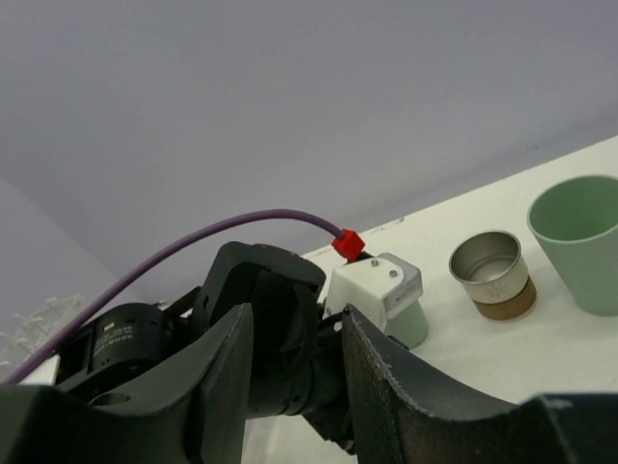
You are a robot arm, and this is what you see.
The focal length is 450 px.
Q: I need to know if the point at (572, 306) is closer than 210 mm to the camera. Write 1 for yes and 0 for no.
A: 0
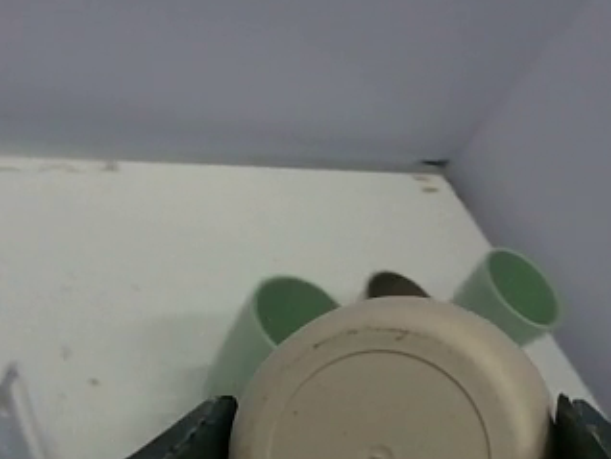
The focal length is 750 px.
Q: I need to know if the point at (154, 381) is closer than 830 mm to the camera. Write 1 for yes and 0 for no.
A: 1
